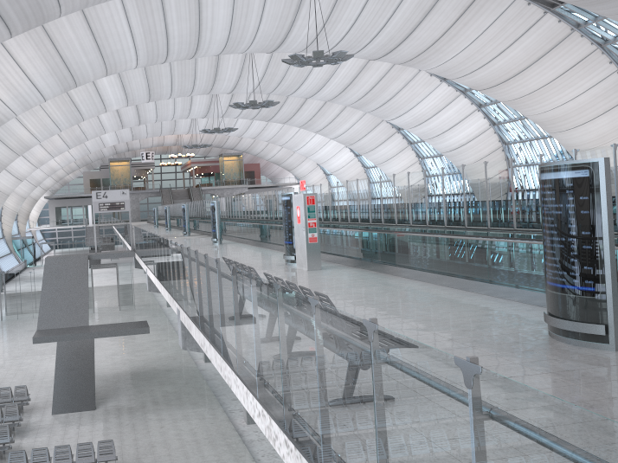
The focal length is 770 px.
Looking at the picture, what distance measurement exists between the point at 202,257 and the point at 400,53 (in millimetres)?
44644

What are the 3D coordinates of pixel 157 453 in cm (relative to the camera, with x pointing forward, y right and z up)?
(2085, -411, -604)

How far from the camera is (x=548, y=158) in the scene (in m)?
13.2

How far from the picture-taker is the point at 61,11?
30.0m

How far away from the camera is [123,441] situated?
72.4ft

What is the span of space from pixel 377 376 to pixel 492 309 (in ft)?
24.8

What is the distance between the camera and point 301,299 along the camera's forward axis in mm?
4763

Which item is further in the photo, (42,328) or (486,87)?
(486,87)

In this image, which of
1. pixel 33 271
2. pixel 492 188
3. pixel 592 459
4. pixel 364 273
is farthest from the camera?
pixel 33 271

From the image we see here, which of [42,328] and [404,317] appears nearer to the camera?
[404,317]

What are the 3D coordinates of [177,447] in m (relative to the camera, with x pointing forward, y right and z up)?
(21.31, -3.67, -6.00)

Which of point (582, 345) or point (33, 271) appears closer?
point (582, 345)

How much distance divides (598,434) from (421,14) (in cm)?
4742

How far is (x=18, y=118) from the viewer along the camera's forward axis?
58.8m

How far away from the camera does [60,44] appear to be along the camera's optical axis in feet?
137

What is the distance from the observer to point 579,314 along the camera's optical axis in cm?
795

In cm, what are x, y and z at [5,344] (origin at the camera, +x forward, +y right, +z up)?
(3971, -1597, -598)

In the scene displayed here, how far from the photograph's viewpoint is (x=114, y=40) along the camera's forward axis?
43.3 m

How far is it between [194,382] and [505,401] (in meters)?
27.6

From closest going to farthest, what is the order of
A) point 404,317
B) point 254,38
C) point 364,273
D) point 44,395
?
point 404,317 < point 364,273 < point 44,395 < point 254,38

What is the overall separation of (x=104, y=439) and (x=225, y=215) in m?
25.7

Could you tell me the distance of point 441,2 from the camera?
46.0 m

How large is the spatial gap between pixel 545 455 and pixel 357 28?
4772cm
